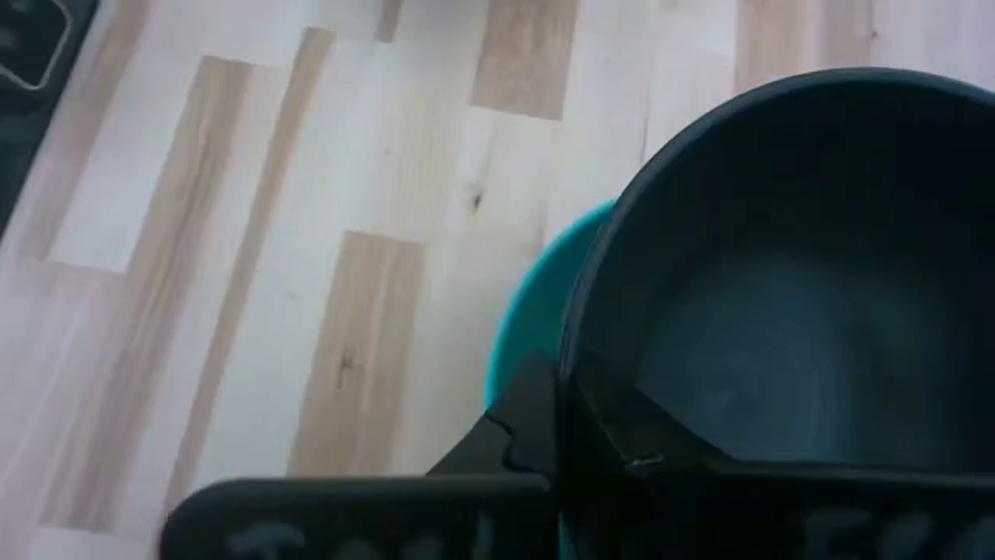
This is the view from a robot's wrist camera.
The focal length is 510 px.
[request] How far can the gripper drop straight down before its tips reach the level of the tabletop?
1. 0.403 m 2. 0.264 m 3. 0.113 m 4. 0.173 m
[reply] 3.
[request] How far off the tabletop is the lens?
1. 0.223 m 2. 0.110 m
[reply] 1.
